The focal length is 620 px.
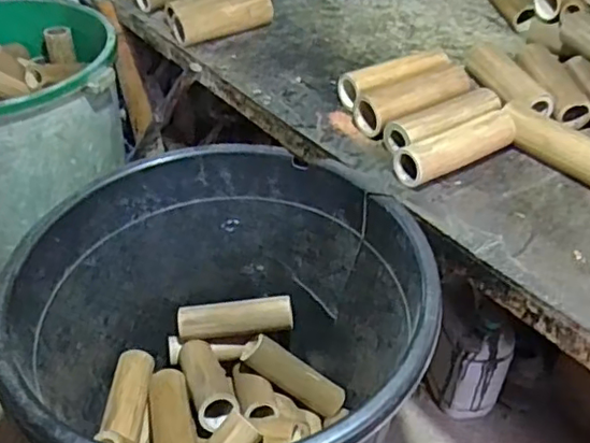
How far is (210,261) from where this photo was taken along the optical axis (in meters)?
0.991

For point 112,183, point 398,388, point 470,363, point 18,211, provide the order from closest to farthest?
point 398,388 < point 112,183 < point 470,363 < point 18,211

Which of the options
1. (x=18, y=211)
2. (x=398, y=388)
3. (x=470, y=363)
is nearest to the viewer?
(x=398, y=388)

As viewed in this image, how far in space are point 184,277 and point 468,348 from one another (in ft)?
1.557

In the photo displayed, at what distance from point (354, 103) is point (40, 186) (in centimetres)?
60.9

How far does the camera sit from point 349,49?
110.6cm

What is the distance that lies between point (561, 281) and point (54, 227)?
60.1 centimetres

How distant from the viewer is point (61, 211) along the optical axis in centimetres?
77.3

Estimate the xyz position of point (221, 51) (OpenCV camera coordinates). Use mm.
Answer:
(-130, -303, 1107)

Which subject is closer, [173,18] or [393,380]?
[393,380]

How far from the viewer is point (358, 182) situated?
80.7 cm

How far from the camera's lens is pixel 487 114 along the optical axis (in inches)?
33.99

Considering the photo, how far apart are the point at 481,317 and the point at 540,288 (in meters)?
0.337

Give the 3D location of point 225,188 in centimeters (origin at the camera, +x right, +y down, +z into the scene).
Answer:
(-10.2, -4.8, 90.8)

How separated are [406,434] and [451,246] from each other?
0.499 m

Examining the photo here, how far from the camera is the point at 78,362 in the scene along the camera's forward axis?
0.849 metres

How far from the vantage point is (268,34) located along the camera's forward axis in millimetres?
1139

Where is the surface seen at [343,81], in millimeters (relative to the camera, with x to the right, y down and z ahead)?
(73, -211, 936)

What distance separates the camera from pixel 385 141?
0.871 m

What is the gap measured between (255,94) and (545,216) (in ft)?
1.569

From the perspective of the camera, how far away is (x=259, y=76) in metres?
1.035

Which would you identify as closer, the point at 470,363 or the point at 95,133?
the point at 470,363

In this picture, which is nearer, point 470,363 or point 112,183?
point 112,183
